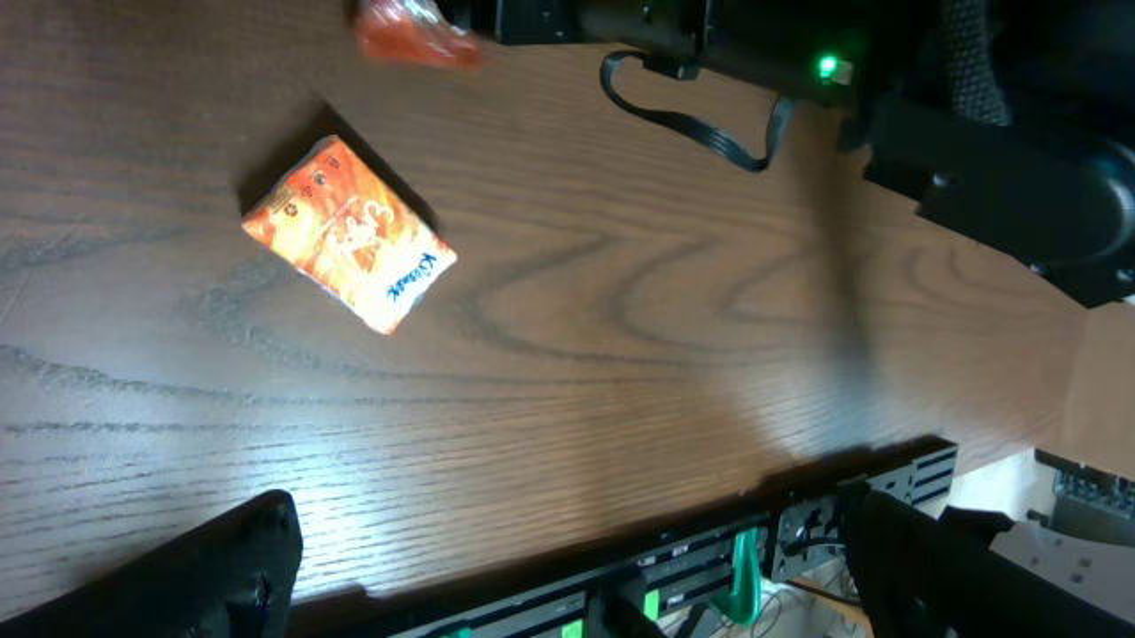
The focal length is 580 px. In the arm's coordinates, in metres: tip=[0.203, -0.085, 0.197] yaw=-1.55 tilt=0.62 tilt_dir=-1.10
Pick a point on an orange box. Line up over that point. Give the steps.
Orange box: pixel (332, 220)
Going straight down, the gripper lands at: (324, 316)
Error right in the picture ≈ 0.000 m
Error up in the picture ≈ 0.045 m
Picture right, in the arm's axes = (cos(yaw), sin(yaw)) = (cos(-1.55), sin(-1.55)) = (0.021, -1.000)
Picture up, in the arm's axes = (-sin(yaw), cos(yaw)) = (1.000, 0.021)
Move = error right · picture right + error up · picture up = 0.000 · (0.021, -1.000) + 0.045 · (1.000, 0.021) = (0.045, 0.001) m
Target = tip + move = (0.203, -0.085) + (0.045, 0.001) = (0.248, -0.084) m
Length of the move = √(0.045² + 0.001²) = 0.045 m
Lined up already (within 0.02 m)? 0.045 ≥ 0.02, so no
